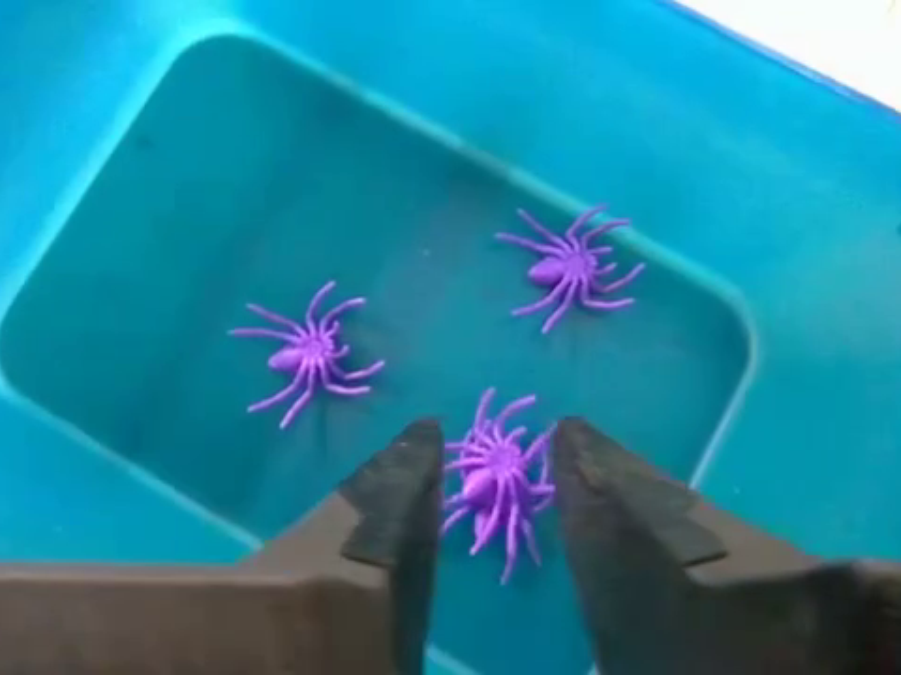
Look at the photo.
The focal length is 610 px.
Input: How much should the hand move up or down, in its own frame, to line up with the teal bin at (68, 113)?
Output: up: 58mm
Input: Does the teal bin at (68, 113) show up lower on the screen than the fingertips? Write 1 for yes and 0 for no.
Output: 0
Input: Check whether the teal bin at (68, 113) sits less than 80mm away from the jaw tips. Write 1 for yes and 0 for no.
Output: 0
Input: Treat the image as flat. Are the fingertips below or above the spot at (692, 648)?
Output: above
